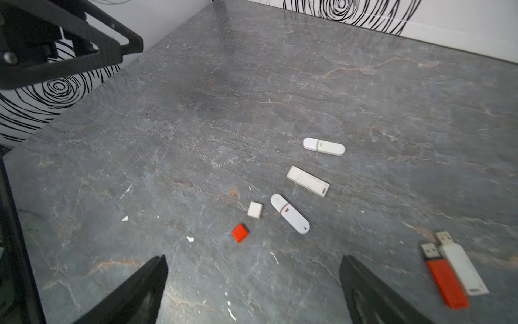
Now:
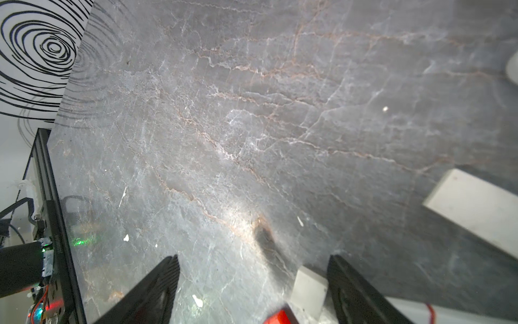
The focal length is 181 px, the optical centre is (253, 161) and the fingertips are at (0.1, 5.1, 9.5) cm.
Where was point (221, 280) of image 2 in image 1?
[208, 222]
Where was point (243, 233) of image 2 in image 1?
[223, 197]
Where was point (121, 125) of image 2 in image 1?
[133, 147]
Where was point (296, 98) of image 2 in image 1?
[250, 145]
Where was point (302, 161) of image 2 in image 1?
[251, 167]
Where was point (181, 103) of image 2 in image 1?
[189, 140]
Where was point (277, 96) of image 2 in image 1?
[242, 143]
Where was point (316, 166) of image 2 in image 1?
[257, 168]
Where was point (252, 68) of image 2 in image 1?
[232, 132]
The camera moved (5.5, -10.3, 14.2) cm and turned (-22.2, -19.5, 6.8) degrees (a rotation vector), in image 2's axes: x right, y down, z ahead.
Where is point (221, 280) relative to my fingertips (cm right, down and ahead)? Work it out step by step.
Same point in image 1: (208, 222)
Lens distortion: small
Corrected for the turn = (208, 222) rotated by (22.2, 19.5, -6.8) degrees = (275, 150)
Shift in y = 150 - 280 = -130 px
Pixels from centre = 150 - 161 = -11 px
Depth = (focal length * move down - pixels from centre * move ahead) / shift = (181 * (-10.3) - (-11) * 14.2) / (-130) = (-1864.3 - (-156.2)) / (-130) = -1708.1 / (-130) = 13.1 cm
Right of the camera ~ -2.3 cm
Down from the camera ~ 8.0 cm
From the fingertips = (right, down, depth) - fingertips = (-2.3, 8.0, 13.1) - (0.1, 5.1, 9.5) = (-2.4, 2.9, 3.6) cm
Between the fingers? no
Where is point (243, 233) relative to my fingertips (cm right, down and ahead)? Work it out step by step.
Same point in image 1: (223, 197)
Lens distortion: small
Corrected for the turn = (223, 197) rotated by (22.2, 19.5, -6.8) degrees = (286, 125)
Shift in y = 125 - 233 = -108 px
Pixels from centre = 125 - 161 = -36 px
Depth = (focal length * move down - pixels from centre * move ahead) / shift = (181 * (-10.3) - (-36) * 14.2) / (-108) = (-1864.3 - (-511.2)) / (-108) = -1353.1 / (-108) = 12.5 cm
Right of the camera ~ -0.7 cm
Down from the camera ~ 4.6 cm
From the fingertips = (right, down, depth) - fingertips = (-0.7, 4.6, 12.5) - (0.1, 5.1, 9.5) = (-0.8, -0.5, 3.0) cm
Between the fingers? no
